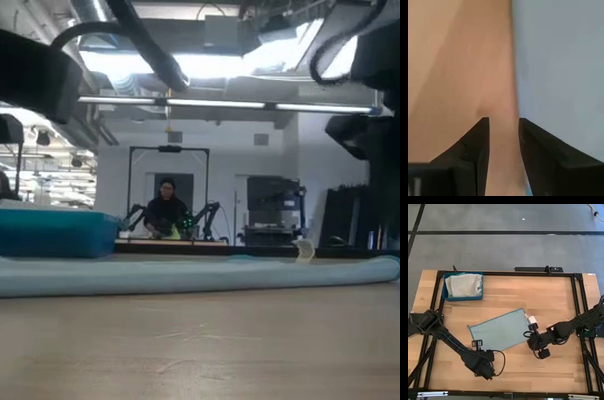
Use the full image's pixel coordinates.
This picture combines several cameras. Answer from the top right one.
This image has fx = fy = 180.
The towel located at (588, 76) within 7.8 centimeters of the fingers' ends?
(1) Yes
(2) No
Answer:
2
